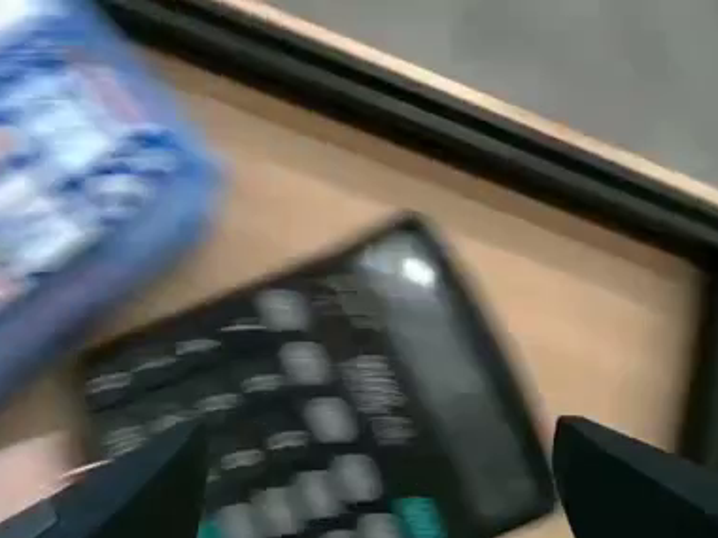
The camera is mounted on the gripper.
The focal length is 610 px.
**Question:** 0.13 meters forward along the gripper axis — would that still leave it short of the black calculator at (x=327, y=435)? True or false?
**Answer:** false

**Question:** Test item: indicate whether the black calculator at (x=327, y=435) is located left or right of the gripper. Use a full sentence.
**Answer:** Horizontally, the black calculator at (x=327, y=435) is offset from the gripper to the left.

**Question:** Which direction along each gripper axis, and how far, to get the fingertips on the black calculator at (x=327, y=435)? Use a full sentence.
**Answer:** Shift 0.011 meters to the left, 0.054 meters down and 0.100 meters forward.

